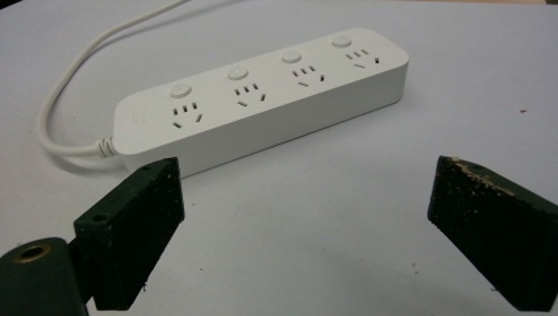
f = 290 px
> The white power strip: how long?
approximately 196 mm
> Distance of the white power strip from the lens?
approximately 175 mm
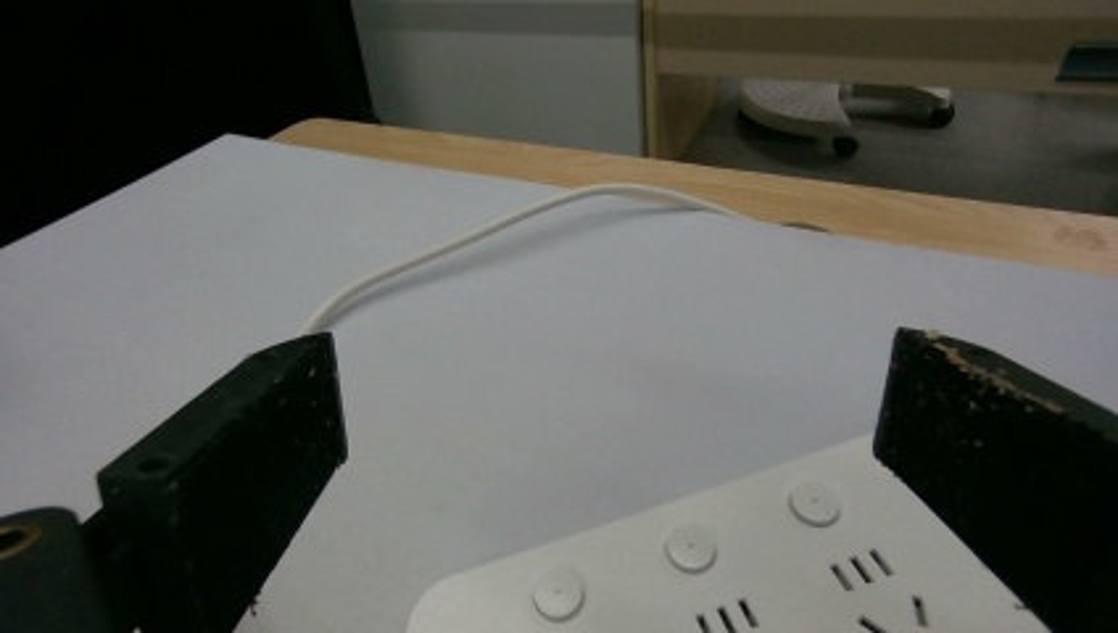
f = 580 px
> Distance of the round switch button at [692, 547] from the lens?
approximately 173 mm
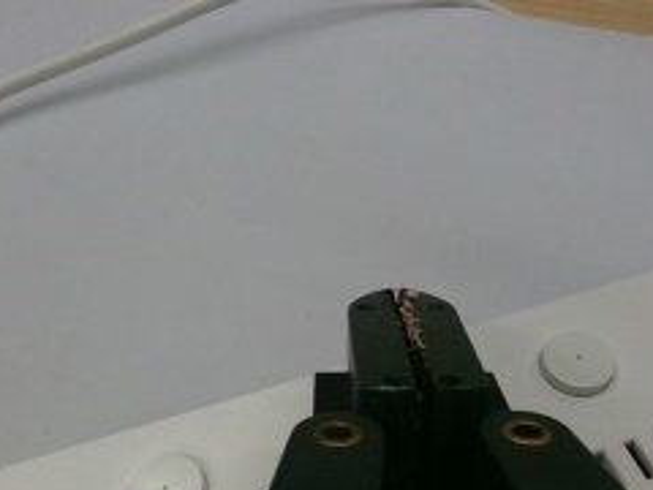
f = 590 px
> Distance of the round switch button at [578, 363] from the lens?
approximately 118 mm
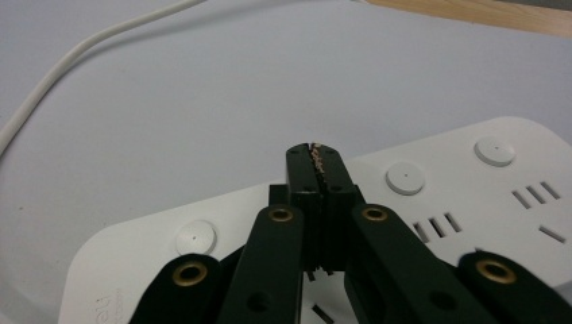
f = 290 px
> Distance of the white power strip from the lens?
approximately 115 mm
